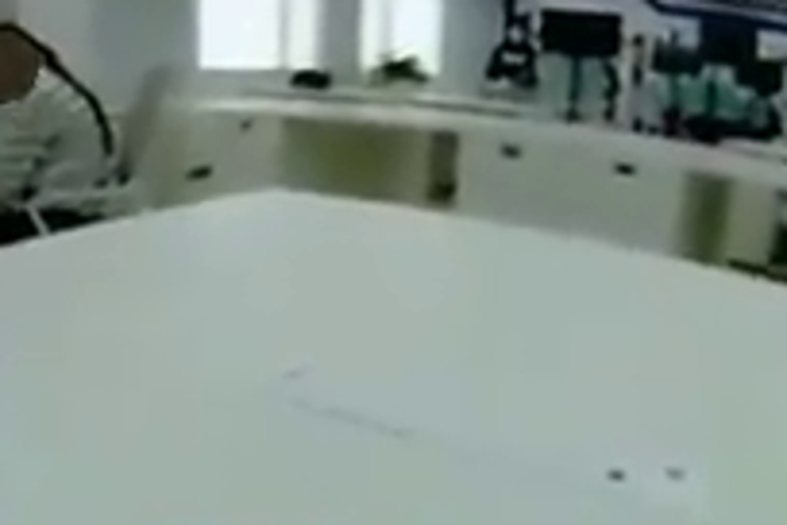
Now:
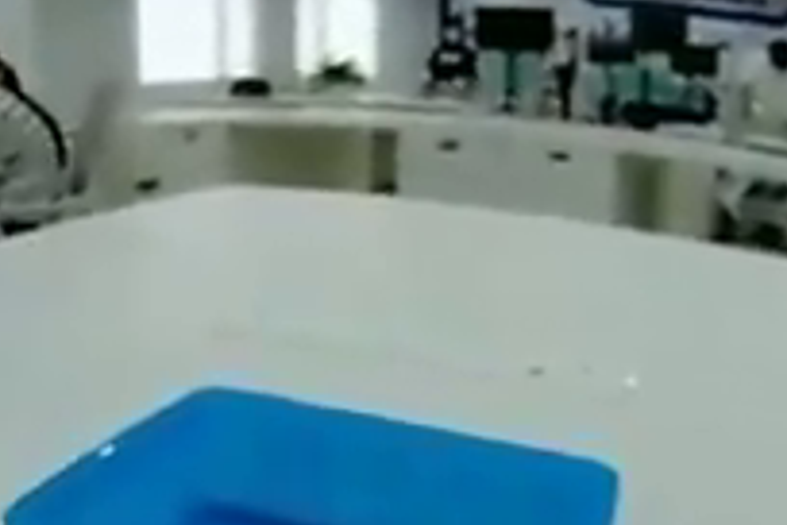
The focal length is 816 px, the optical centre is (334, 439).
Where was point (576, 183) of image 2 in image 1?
[640, 201]
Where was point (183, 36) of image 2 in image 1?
[244, 23]
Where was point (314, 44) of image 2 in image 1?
[377, 38]
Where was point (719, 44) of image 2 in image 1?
[786, 59]
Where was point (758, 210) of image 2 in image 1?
out of view
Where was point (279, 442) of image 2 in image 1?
out of view
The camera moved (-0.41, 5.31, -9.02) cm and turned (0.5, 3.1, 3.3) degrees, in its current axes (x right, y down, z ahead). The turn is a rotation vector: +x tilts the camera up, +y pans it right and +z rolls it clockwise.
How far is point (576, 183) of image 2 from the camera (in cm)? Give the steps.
Match in image 1: (640, 201)
Lens distortion: too large to triangulate
Estimated depth: about 252.1 cm
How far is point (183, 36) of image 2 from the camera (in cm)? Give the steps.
Match in image 1: (244, 23)
Lens distortion: too large to triangulate
Estimated depth: about 509.3 cm
